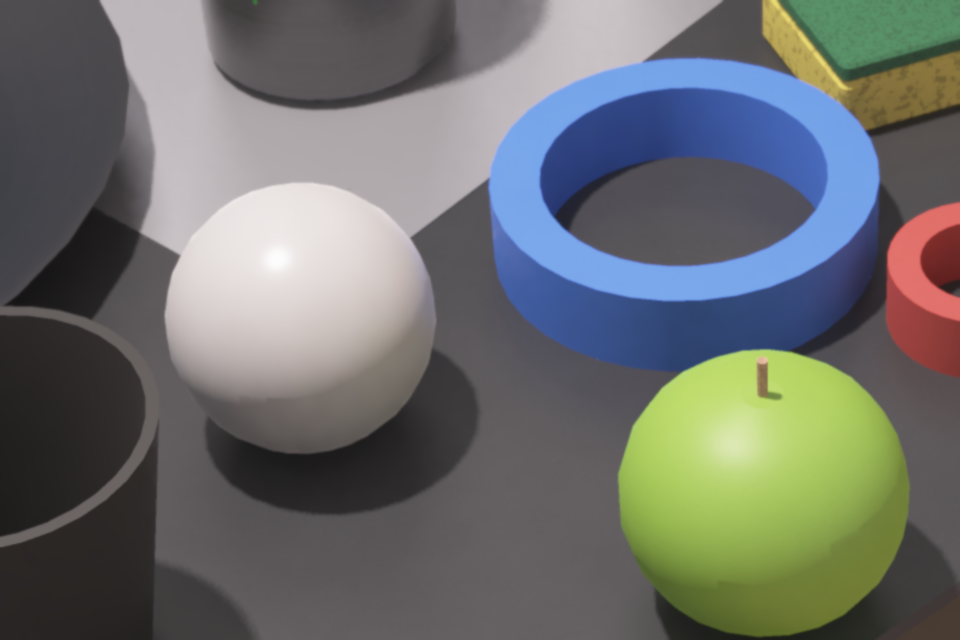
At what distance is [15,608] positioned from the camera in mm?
657

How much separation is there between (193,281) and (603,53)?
19.6cm

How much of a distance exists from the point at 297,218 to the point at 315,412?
0.153 ft

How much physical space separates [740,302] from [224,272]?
0.435 feet

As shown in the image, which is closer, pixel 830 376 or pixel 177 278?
pixel 830 376

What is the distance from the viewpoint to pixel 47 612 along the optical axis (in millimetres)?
662

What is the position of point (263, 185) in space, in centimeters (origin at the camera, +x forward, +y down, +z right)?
(84.9, -3.7, -6.0)

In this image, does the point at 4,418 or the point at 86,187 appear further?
the point at 86,187

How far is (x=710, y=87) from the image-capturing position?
83.1cm

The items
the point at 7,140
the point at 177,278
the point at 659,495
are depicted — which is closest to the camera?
the point at 659,495

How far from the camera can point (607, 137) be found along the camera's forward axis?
32.94 inches

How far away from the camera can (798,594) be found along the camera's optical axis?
67.7cm

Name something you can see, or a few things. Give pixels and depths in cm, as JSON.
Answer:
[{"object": "ball", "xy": [300, 318], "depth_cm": 72.2}]

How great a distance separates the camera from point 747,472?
0.671m

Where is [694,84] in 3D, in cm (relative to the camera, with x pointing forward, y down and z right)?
(83.3, -6.4, 5.9)

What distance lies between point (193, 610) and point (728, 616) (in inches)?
5.18

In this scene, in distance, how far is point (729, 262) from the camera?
30.51 inches

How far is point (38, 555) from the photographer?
64.6cm
